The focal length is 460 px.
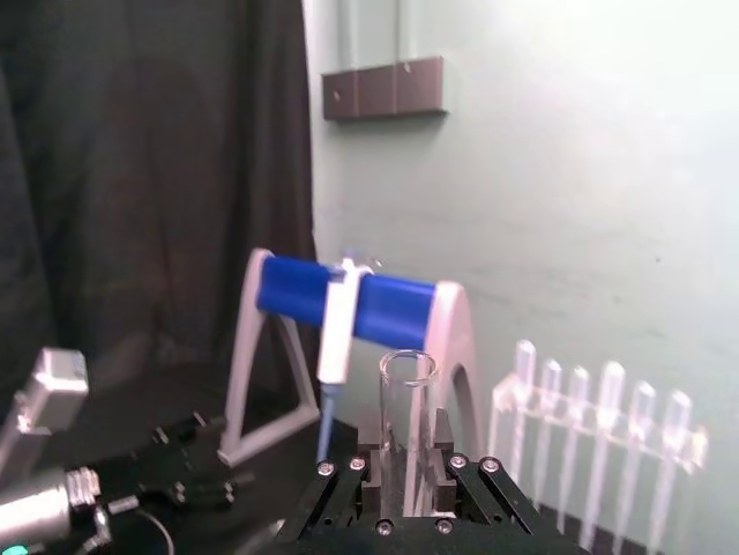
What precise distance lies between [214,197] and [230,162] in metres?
0.07

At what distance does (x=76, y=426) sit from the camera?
68.4 centimetres

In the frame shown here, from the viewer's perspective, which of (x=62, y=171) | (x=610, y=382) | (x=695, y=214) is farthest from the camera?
(x=62, y=171)

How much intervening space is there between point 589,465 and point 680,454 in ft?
1.72

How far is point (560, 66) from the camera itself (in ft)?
2.23

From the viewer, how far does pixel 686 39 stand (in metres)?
0.59

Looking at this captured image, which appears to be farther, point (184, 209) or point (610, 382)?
point (184, 209)

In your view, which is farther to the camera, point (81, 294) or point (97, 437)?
point (81, 294)

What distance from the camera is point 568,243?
2.391 feet

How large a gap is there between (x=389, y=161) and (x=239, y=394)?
52.3cm

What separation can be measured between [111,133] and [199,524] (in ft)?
1.96

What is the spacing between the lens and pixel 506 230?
783 millimetres

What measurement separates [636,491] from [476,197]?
565mm

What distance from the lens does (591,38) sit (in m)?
0.65

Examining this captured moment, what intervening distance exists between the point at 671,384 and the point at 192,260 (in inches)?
33.25

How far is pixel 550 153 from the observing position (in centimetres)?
71.4

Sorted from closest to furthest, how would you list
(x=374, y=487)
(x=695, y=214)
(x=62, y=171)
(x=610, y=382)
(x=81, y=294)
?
(x=374, y=487) < (x=610, y=382) < (x=695, y=214) < (x=62, y=171) < (x=81, y=294)

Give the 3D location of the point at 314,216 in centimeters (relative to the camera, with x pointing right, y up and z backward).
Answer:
(-12.1, 13.8, -102.0)

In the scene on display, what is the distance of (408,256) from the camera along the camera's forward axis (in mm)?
909

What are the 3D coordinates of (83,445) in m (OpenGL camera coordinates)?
(-0.403, -0.237, -0.638)

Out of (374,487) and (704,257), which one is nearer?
(374,487)

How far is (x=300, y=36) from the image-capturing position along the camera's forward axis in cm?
89.2

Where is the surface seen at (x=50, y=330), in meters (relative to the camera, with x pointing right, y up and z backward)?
(-0.504, -0.082, -0.713)
